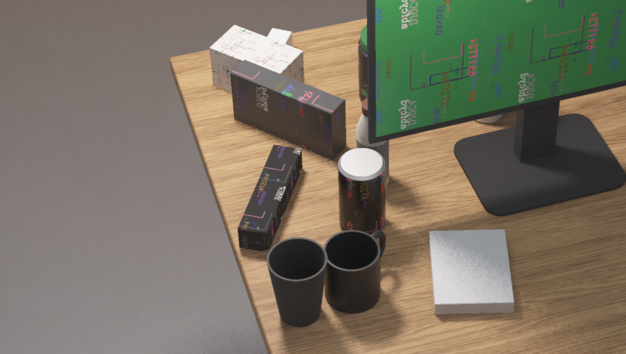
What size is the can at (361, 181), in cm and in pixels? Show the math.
True size ≈ 11.9 cm
Opposite edges: (361, 148), (361, 231)
Size in pixels = 231 − 148 = 83 px
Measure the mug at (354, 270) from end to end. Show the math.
True size ≈ 11.2 cm
Opposite edges: (354, 230), (354, 313)
Size in pixels = 313 − 230 = 83 px
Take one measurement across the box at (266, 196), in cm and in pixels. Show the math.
True size ≈ 5.2 cm
Opposite edges: (253, 191), (286, 204)
Size in pixels = √((286 − 253)² + (204 − 191)²) = 35 px
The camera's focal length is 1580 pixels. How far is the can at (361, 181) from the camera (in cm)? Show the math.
Depth = focal length × true size / size in pixels = 1580 × 11.9 / 83 = 226.5 cm
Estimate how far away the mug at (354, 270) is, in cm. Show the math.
Depth = focal length × true size / size in pixels = 1580 × 11.2 / 83 = 213.2 cm
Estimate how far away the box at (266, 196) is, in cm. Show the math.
Depth = focal length × true size / size in pixels = 1580 × 5.2 / 35 = 234.7 cm
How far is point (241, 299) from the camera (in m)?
3.266
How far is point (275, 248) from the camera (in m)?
2.097
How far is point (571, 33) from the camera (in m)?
2.181
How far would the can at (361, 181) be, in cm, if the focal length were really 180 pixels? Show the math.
Depth = focal length × true size / size in pixels = 180 × 11.9 / 83 = 25.8 cm
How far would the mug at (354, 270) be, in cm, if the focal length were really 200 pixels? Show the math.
Depth = focal length × true size / size in pixels = 200 × 11.2 / 83 = 27.0 cm
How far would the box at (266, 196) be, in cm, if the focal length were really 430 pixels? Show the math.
Depth = focal length × true size / size in pixels = 430 × 5.2 / 35 = 63.9 cm
